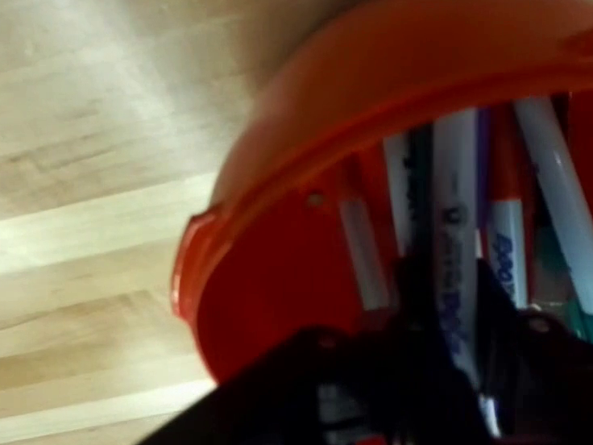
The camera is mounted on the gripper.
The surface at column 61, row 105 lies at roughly 18.3 cm from the camera.
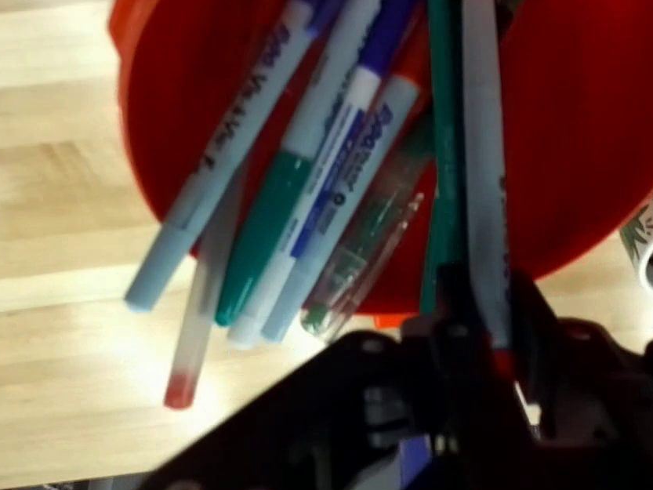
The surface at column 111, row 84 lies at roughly 21.2 cm from the camera.
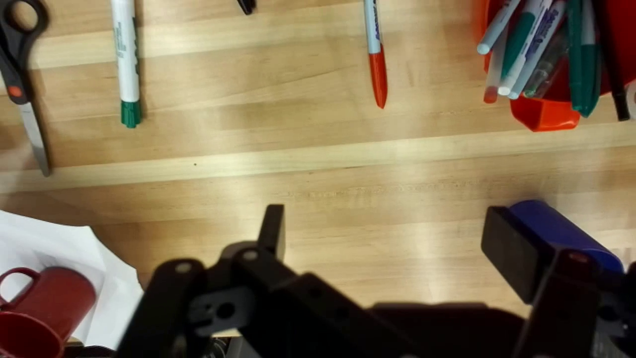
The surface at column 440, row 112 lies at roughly 35.6 cm from the camera.
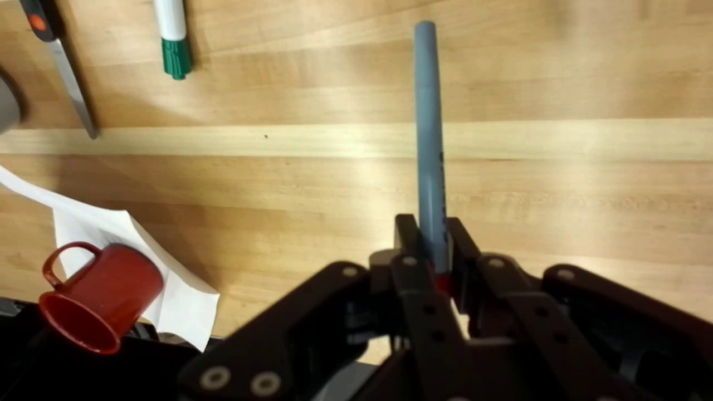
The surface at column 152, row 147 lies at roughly 35.3 cm from the camera.
